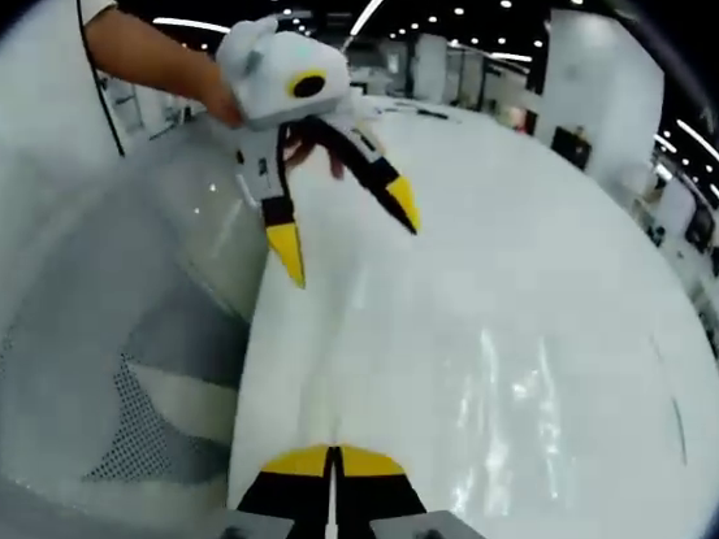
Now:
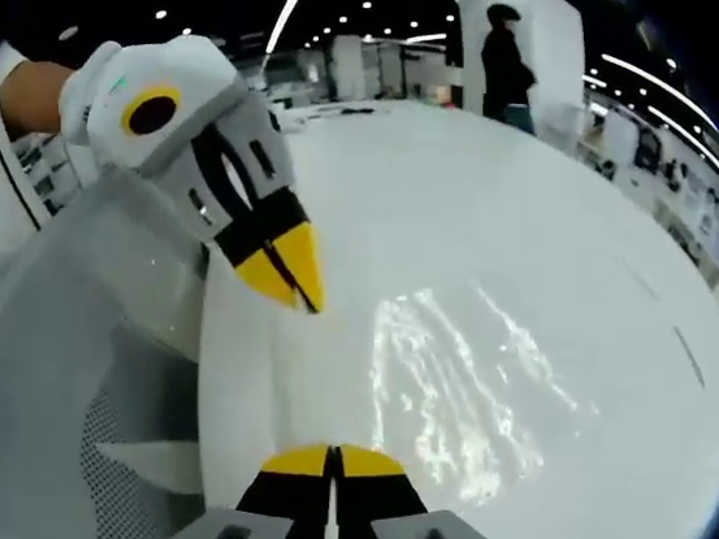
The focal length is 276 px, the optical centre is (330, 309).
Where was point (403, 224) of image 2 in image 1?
[459, 242]
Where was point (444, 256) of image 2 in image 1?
[487, 282]
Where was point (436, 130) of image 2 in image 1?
[505, 155]
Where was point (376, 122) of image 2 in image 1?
[449, 132]
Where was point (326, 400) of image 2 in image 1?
[362, 381]
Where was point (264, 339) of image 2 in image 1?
[318, 315]
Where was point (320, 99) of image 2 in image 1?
[396, 91]
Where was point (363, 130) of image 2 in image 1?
[436, 137]
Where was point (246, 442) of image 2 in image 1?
[284, 401]
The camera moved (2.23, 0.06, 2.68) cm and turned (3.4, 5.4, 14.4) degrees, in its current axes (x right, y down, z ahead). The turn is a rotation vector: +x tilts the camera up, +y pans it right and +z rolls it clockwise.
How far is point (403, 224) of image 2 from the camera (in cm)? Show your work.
In image 1: (459, 242)
Lens distortion: too large to triangulate
Depth by eye: about 30.3 cm
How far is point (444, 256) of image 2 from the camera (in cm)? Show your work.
In image 1: (487, 282)
Lens distortion: too large to triangulate
Depth by eye: about 25.9 cm
